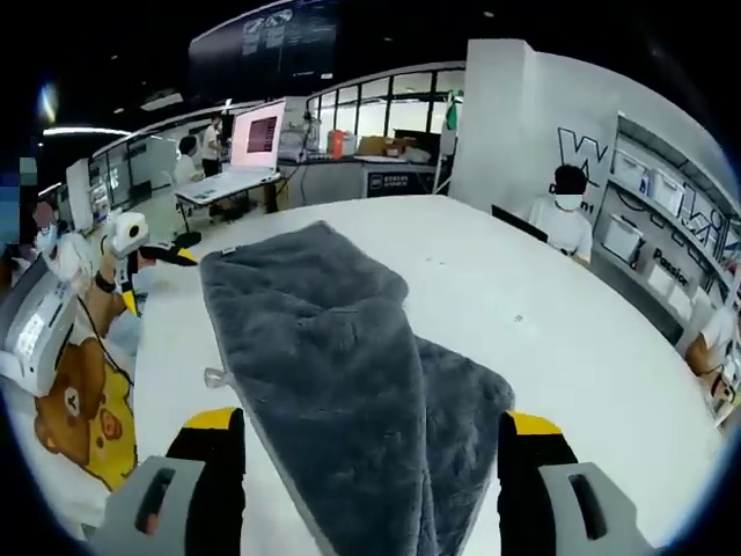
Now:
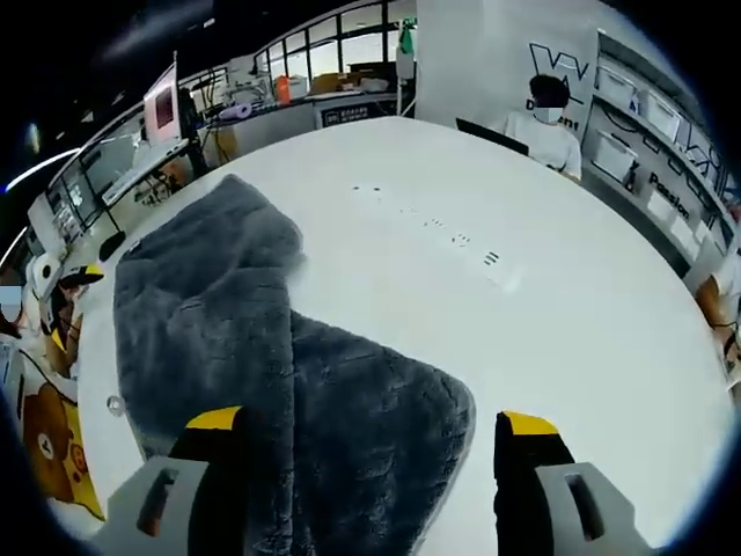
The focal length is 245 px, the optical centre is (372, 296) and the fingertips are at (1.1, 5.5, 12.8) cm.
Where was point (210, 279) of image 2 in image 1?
[335, 300]
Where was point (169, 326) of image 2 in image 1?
[308, 323]
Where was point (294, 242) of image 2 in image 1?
[404, 287]
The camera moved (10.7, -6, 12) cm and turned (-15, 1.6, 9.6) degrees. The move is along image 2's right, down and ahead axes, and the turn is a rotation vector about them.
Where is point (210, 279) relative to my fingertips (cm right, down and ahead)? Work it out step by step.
Same point in image 1: (335, 300)
Lens distortion: too large to triangulate
Depth ≈ 23.0 cm
Right of the camera ≈ -18.2 cm
Down from the camera ≈ -1.9 cm
From the fingertips = (right, down, depth) - fingertips = (-18.2, -1.9, 23.0) - (1.1, 5.5, 12.8) = (-19.3, -7.4, 10.2) cm
Is that point where the fingertips would close? no
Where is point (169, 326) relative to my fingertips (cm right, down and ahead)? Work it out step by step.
Same point in image 1: (308, 323)
Lens distortion: too large to triangulate
Depth ≈ 19.1 cm
Right of the camera ≈ -21.5 cm
Down from the camera ≈ 3.1 cm
From the fingertips = (right, down, depth) - fingertips = (-21.5, 3.1, 19.1) - (1.1, 5.5, 12.8) = (-22.6, -2.4, 6.3) cm
Is that point where the fingertips would close? no
